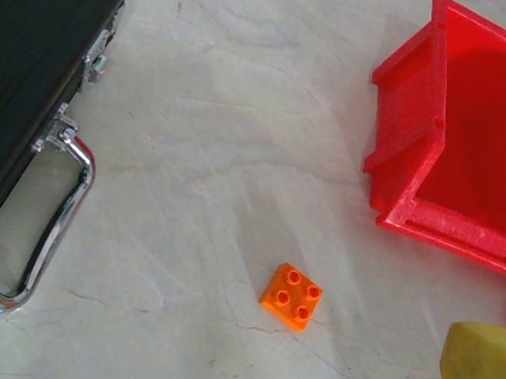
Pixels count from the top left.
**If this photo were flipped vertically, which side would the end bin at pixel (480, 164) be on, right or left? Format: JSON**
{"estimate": "right"}

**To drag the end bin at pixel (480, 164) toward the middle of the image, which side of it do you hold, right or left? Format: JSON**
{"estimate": "left"}

